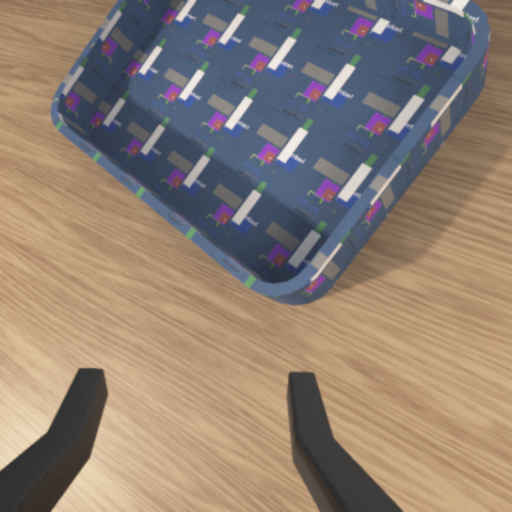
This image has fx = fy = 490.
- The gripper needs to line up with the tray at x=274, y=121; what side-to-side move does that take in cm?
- Right: 3.8 cm.
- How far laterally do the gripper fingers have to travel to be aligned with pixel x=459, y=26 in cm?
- Right: 14.9 cm.
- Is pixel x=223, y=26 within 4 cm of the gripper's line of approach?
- Yes.
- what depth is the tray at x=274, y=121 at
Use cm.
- 38.6 cm.
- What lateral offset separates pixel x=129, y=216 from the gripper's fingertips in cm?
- Left: 8.3 cm.
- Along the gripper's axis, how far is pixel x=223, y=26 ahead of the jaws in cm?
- 38.1 cm.
